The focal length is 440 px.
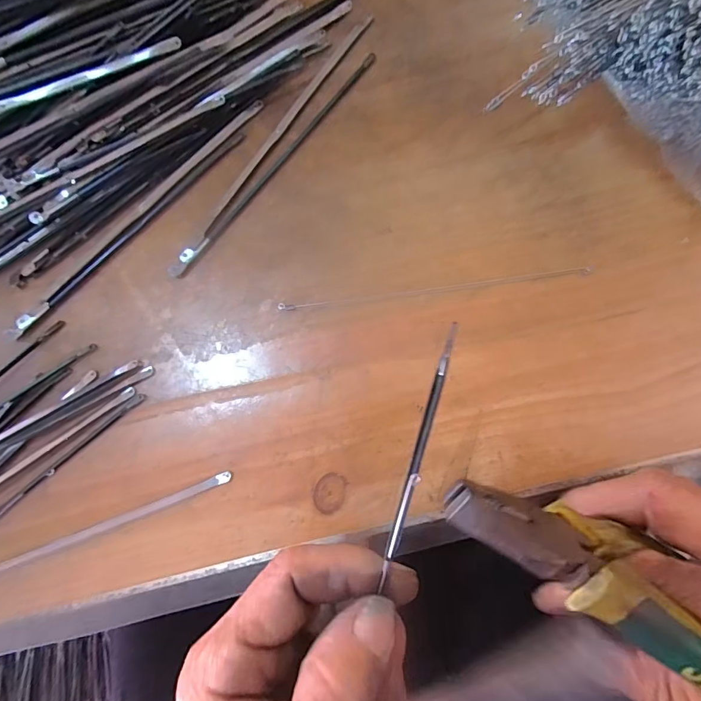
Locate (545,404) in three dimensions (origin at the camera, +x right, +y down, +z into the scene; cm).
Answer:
(10.1, 2.8, 23.4)

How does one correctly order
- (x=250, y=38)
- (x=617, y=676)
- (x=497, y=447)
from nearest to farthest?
1. (x=617, y=676)
2. (x=497, y=447)
3. (x=250, y=38)

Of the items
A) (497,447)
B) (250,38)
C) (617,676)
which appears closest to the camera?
(617,676)

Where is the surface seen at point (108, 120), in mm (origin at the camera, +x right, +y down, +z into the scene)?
(-130, -123, 234)

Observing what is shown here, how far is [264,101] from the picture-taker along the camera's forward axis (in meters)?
0.255

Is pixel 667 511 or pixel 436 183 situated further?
pixel 436 183

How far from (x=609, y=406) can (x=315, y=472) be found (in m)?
0.157

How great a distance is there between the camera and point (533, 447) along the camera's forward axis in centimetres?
23.1

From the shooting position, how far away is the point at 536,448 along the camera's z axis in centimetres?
23.1

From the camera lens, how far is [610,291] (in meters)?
0.243

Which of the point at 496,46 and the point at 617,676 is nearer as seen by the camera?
the point at 617,676

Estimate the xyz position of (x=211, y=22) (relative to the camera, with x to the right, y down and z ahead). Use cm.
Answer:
(-7.7, -18.1, 24.3)

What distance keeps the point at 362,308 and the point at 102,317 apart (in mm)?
145

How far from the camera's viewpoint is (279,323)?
9.51 inches

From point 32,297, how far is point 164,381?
0.090 metres

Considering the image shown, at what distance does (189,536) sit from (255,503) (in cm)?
3.9

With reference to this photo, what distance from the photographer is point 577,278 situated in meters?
0.243

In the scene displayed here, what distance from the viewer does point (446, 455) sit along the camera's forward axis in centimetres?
23.1

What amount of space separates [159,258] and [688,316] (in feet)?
0.947

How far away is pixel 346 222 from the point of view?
0.813 feet

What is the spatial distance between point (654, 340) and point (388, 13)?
0.793 ft

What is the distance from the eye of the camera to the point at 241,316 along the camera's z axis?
9.50 inches

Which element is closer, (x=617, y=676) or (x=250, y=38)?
(x=617, y=676)
